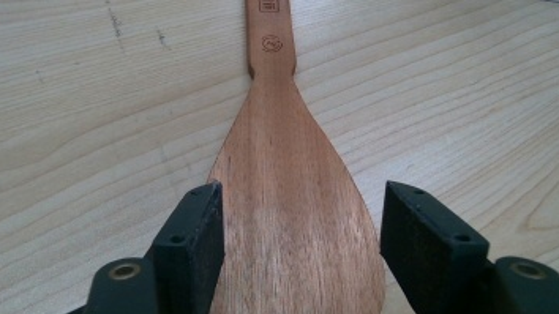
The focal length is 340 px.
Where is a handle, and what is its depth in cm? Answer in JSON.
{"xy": [272, 54], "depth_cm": 17.5}
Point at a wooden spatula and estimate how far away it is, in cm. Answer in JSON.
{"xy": [297, 303], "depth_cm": 12.7}
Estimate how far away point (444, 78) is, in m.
0.188
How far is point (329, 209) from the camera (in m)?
0.143
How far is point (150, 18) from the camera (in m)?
0.191
